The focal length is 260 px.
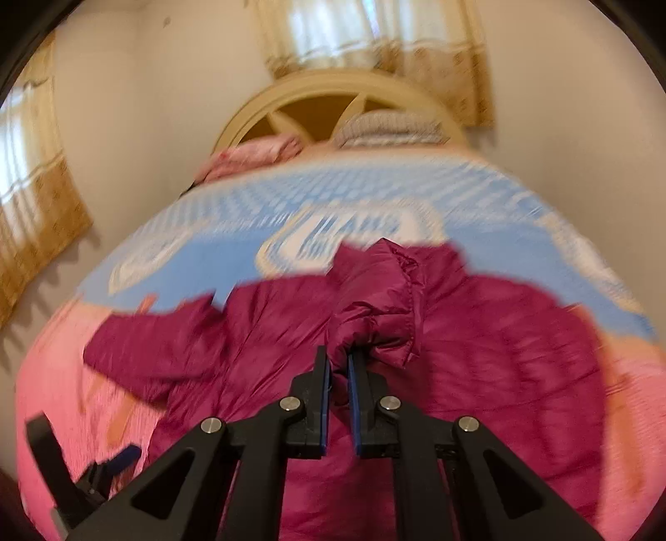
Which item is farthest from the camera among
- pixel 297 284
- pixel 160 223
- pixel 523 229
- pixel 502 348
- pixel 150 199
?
pixel 150 199

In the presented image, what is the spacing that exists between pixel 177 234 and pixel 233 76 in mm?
1442

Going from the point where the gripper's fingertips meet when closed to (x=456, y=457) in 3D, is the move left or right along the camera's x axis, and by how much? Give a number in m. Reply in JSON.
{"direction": "right", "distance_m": 0.033}

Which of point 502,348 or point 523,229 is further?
point 523,229

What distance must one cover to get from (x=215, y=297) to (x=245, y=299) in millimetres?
105

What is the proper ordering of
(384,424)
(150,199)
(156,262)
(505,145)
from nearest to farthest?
(384,424) → (156,262) → (505,145) → (150,199)

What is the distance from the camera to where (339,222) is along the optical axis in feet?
1.636

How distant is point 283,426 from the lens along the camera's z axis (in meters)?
0.066

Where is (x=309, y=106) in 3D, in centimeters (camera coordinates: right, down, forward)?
(-16.0, -112.3, 131.1)

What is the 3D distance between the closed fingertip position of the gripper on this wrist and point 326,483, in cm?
10.8

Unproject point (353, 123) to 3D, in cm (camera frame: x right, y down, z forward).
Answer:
(9.7, -88.6, 119.5)

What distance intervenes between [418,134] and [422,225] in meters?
0.958

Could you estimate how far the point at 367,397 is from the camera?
8.0 cm

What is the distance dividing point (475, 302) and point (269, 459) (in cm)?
27.5

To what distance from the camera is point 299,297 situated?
299 millimetres

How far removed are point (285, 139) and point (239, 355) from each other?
133.6cm

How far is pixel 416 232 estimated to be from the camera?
0.427 m

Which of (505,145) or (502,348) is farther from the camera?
(505,145)

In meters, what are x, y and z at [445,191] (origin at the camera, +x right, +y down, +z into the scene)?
(0.277, -0.236, 0.568)

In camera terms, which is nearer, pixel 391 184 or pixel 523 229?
pixel 523 229

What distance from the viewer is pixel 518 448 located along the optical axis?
12.8 centimetres

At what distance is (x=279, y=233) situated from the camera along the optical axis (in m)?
0.502

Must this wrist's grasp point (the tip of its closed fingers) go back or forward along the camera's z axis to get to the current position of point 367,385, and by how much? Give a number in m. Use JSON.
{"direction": "back", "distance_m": 0.044}

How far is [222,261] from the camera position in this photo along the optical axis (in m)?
0.452

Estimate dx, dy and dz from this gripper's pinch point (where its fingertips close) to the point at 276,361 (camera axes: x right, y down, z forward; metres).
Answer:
(-0.059, 0.037, 0.107)

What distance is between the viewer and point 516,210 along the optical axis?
450 mm

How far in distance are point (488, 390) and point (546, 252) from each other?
31.6cm
